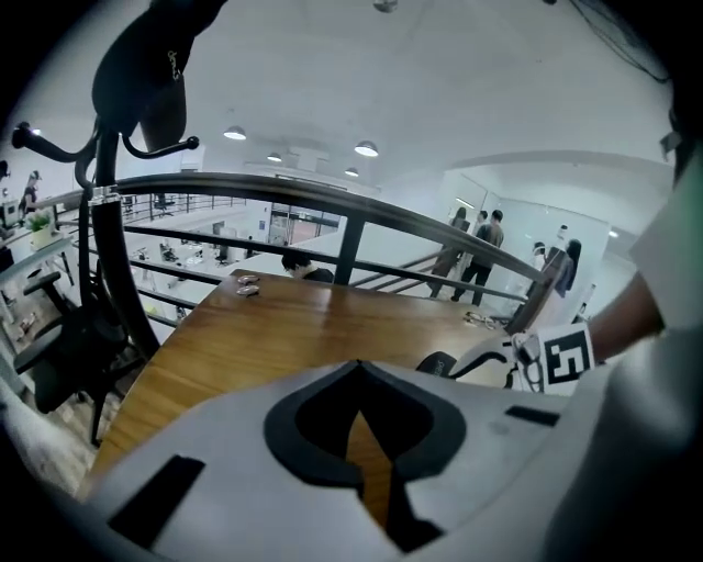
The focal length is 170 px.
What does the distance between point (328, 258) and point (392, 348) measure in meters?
0.38

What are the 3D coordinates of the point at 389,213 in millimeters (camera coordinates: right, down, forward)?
(120, -221, 526)

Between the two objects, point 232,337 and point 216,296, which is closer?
point 232,337

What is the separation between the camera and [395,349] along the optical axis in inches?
12.96

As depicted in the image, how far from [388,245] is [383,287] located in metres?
0.59

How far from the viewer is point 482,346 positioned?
7.59 inches

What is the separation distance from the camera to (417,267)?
2425 millimetres

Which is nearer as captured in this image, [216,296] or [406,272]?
[216,296]

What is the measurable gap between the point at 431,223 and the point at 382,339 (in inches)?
17.93

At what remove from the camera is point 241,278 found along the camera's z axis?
0.41m

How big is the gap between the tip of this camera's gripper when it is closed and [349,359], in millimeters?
195

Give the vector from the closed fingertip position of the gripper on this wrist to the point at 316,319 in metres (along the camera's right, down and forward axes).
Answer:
(-0.089, 0.036, 0.245)

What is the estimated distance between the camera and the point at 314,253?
0.58 m

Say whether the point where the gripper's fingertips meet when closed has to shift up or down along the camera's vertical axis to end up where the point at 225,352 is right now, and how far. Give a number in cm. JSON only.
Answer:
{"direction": "down", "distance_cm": 6.7}

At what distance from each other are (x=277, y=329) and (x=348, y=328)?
0.15m

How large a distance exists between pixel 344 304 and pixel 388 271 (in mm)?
292

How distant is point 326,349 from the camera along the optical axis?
28.8 centimetres

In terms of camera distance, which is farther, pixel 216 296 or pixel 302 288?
pixel 302 288

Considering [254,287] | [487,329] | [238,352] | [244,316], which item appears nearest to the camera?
[238,352]

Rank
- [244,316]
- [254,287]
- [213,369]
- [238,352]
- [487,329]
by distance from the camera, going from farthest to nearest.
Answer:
[487,329], [254,287], [244,316], [238,352], [213,369]

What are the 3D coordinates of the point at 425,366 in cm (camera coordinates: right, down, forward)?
(12.8, 15.5, 26.2)

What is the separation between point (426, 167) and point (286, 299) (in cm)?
398.8

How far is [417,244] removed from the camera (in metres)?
2.26

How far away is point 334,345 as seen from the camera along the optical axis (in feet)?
1.00

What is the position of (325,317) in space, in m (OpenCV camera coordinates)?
(-0.064, 0.088, 0.370)

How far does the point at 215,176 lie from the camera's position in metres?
0.40

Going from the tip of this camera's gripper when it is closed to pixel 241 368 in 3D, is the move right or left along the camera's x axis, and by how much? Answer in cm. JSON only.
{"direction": "left", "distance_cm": 17.9}
